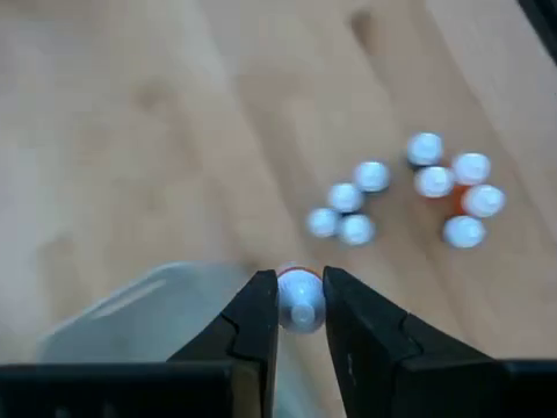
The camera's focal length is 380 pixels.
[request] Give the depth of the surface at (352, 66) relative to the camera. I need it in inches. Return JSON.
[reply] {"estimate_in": 10.1}
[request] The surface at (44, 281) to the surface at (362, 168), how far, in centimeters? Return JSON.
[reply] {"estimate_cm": 28.3}
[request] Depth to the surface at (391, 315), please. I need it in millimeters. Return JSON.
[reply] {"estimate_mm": 75}
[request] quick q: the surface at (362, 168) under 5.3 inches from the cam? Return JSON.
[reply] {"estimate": false}
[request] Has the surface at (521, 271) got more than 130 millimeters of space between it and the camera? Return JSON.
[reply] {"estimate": true}
